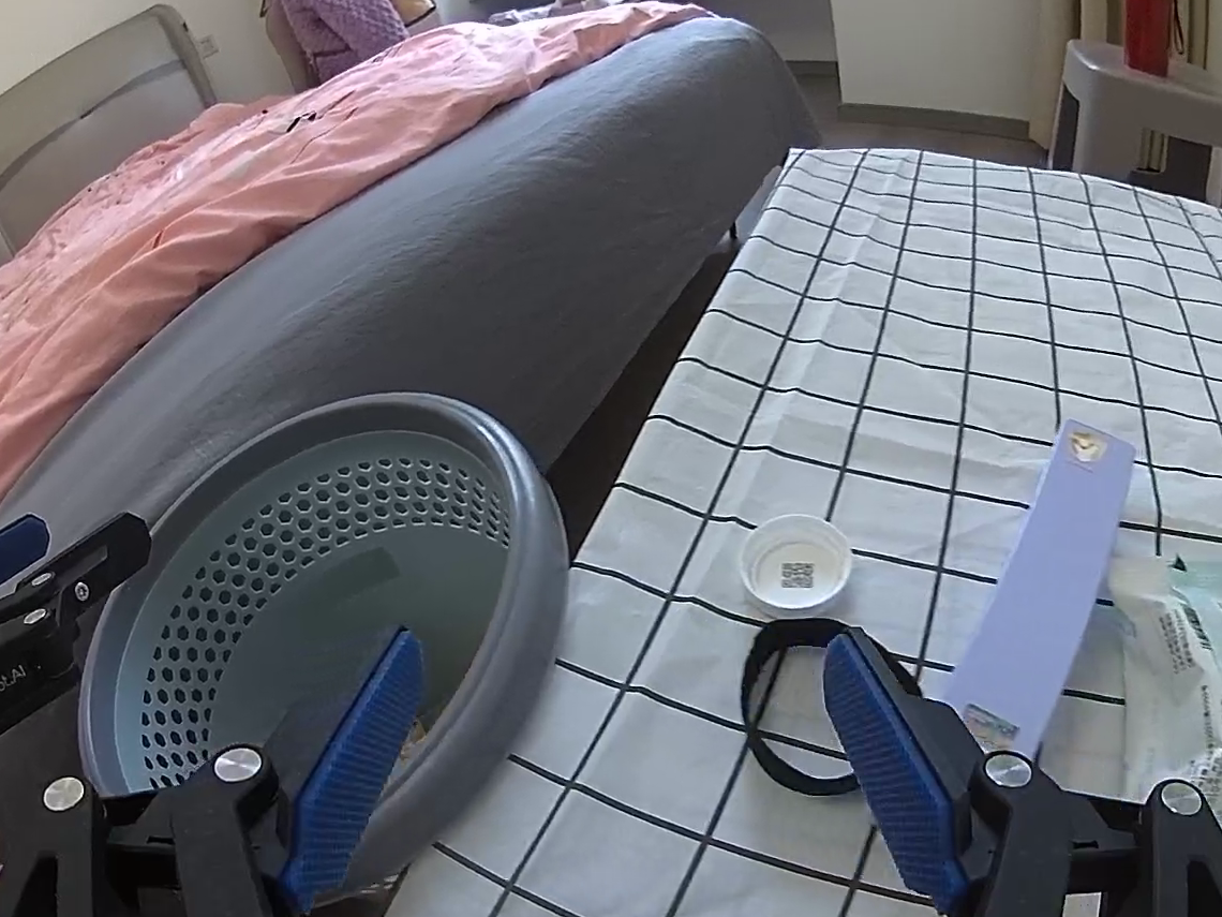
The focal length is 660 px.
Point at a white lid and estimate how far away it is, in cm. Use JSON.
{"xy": [793, 561], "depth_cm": 23.4}
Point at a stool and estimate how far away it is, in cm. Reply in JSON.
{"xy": [1108, 101], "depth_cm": 59.2}
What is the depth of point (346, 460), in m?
0.357
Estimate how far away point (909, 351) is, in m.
0.301
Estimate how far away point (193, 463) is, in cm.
36.0
